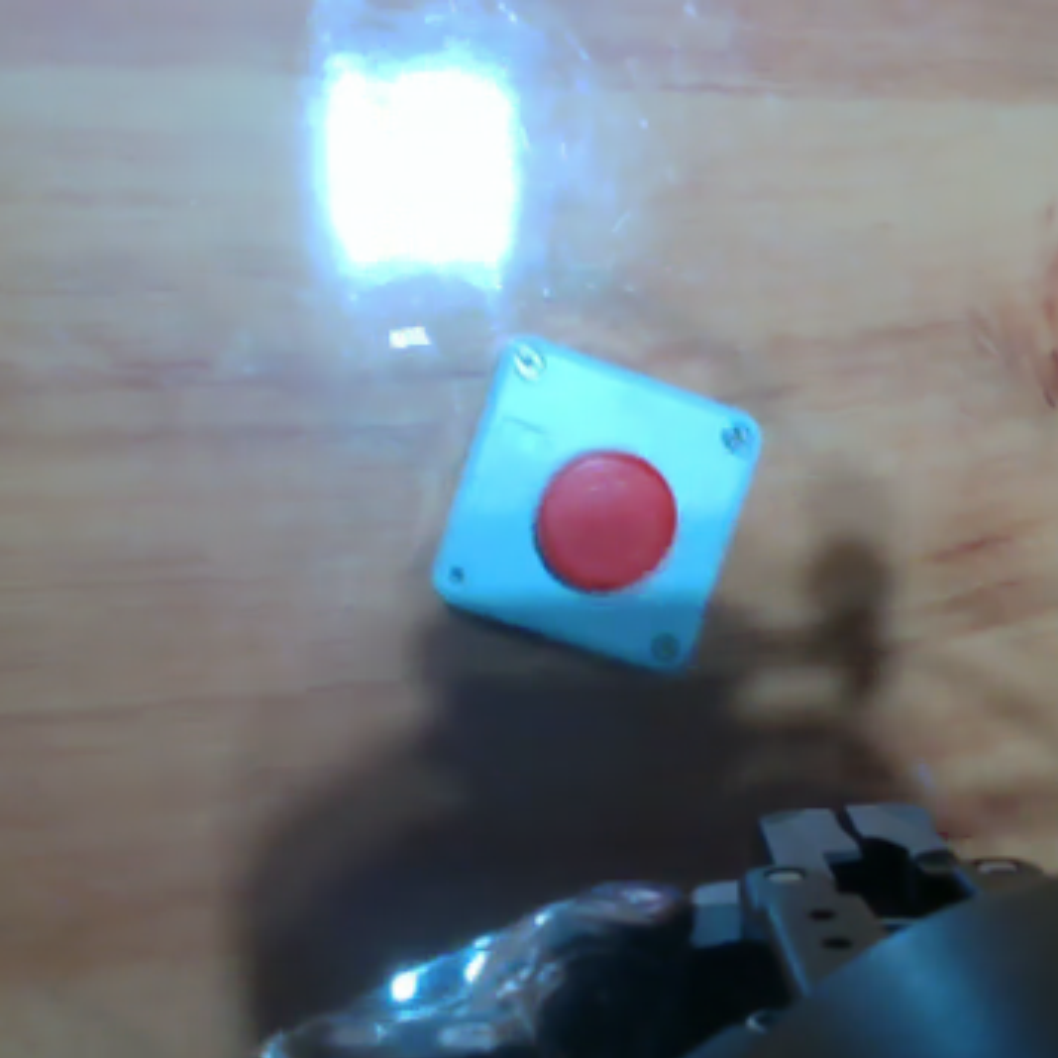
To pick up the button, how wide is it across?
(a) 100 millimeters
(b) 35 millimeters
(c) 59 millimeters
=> b
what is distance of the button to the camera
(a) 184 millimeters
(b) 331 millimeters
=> b
